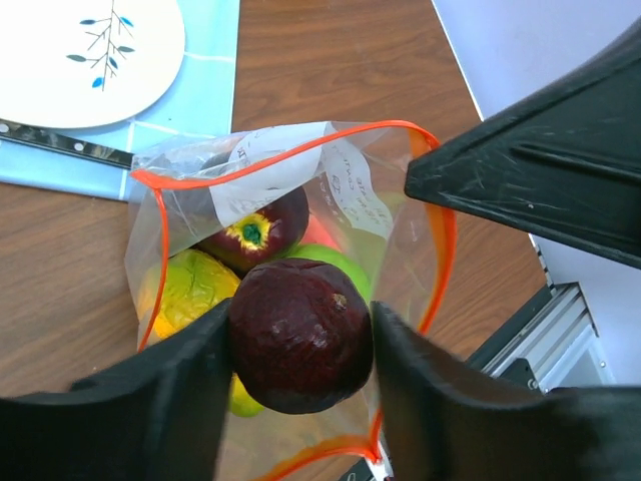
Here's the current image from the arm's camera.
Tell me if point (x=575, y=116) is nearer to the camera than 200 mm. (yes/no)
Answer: yes
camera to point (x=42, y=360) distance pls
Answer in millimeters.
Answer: The estimated depth of point (x=42, y=360) from the camera is 272 mm.
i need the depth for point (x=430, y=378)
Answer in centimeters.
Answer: In this image, the depth of point (x=430, y=378) is roughly 7.7 cm.
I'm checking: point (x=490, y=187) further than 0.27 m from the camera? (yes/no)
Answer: no
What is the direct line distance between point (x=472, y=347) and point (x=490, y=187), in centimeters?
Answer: Going straight from point (x=472, y=347) to point (x=490, y=187) covers 41.9 cm.
